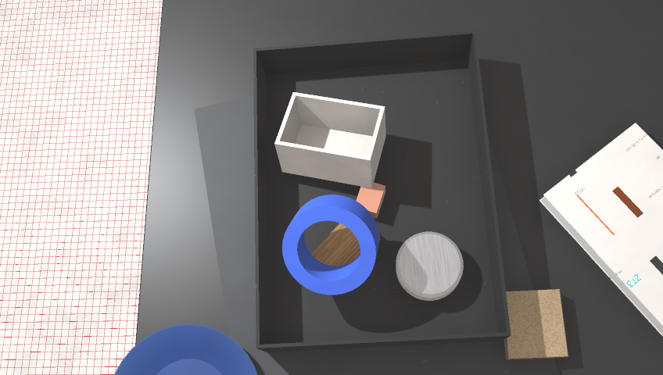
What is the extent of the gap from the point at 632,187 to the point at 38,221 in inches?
53.44

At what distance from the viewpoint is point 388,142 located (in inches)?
38.20

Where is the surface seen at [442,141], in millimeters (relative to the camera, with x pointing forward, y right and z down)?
(964, 154, -64)

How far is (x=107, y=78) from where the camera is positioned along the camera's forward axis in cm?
179.1

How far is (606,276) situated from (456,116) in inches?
11.39

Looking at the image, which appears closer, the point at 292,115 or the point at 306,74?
the point at 292,115

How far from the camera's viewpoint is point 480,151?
0.929m

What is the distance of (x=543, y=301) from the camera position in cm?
87.0

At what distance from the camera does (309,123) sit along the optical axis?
0.970m

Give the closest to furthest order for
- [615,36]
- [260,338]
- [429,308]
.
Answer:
[260,338] → [429,308] → [615,36]

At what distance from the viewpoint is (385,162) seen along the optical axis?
0.962 meters

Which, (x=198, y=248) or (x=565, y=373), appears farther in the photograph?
(x=198, y=248)

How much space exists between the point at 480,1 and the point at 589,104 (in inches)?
8.59

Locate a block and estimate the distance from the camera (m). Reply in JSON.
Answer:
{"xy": [372, 198], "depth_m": 0.919}

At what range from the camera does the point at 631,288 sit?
862 millimetres

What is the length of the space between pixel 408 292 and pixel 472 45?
1.117ft

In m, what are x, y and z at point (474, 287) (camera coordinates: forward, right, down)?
(0.902, 0.184, 0.130)

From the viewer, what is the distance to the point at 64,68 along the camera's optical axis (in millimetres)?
1811
